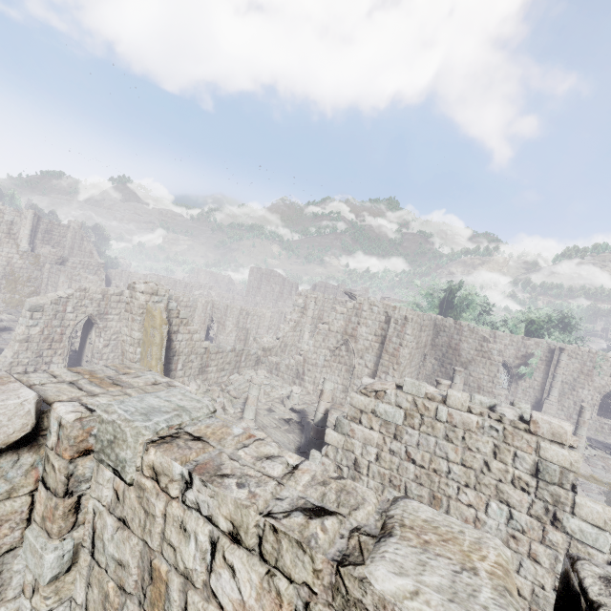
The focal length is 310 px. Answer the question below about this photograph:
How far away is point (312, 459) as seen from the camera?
9125mm

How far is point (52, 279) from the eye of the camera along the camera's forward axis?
33.7m

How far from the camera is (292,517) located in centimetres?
183

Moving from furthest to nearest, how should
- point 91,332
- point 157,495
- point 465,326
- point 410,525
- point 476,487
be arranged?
point 465,326
point 91,332
point 476,487
point 157,495
point 410,525

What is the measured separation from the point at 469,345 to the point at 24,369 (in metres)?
30.7

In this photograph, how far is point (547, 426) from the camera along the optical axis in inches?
248

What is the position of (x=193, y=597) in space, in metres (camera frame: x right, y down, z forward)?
(-0.75, 1.94, 2.04)

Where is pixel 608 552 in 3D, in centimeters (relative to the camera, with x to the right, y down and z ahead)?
(569, 463, 573)

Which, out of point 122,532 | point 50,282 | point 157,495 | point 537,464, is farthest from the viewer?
point 50,282

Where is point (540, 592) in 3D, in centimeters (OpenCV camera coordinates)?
(477, 582, 620)

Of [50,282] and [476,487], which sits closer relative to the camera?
[476,487]

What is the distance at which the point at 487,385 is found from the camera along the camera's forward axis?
77.6 feet

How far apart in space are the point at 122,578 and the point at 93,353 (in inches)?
935

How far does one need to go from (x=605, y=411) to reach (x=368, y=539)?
51192 mm

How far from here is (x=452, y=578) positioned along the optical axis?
1.51m

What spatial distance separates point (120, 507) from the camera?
2463 millimetres

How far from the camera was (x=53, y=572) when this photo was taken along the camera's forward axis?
2.48 m

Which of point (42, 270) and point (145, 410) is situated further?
point (42, 270)

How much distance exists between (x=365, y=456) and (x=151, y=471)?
719cm

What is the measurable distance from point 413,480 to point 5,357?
22.7m

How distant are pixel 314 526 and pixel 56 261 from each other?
43971 millimetres

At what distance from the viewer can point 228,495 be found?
6.33 ft

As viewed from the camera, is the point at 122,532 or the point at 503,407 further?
the point at 503,407
